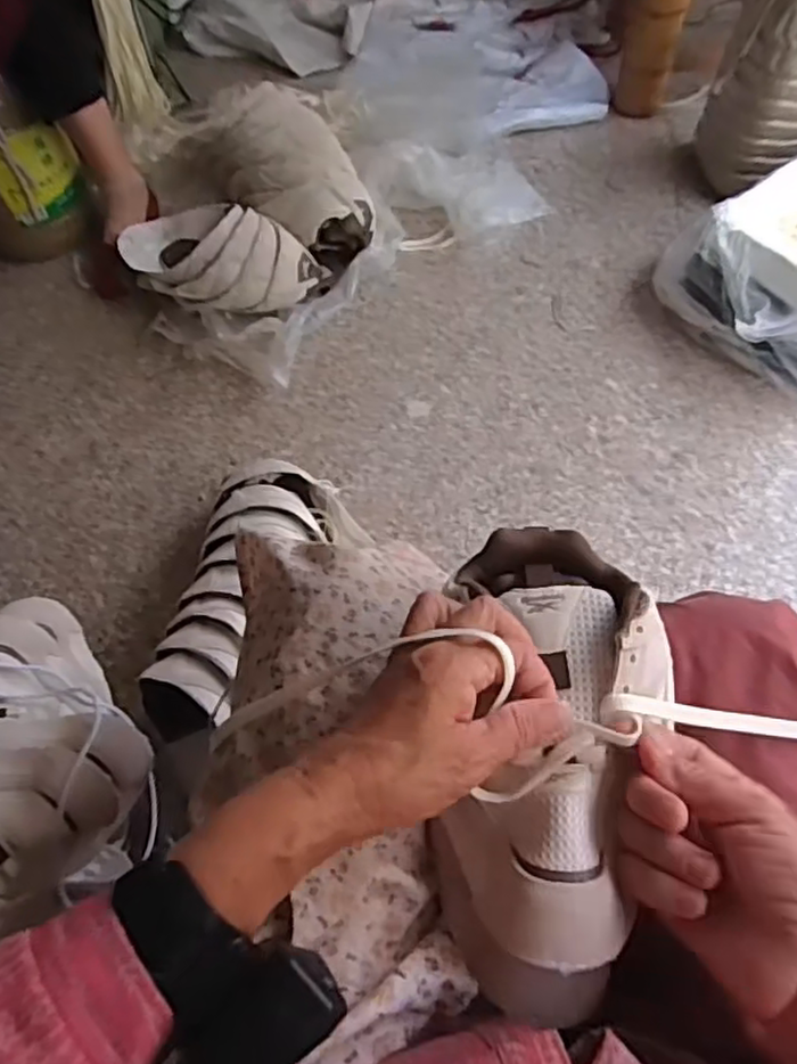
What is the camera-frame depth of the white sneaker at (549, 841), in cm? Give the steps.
Opposite edges: (574, 533), (524, 1022)
Actual span across the view ≈ 25.6 cm
Apparent span = √((574 − 524)² + (1022 − 533)²) = 492 px
Focal length ≈ 740 px
Distance = focal length × actual span ÷ apparent span = 740 × 25.6 ÷ 492 = 38.5 cm
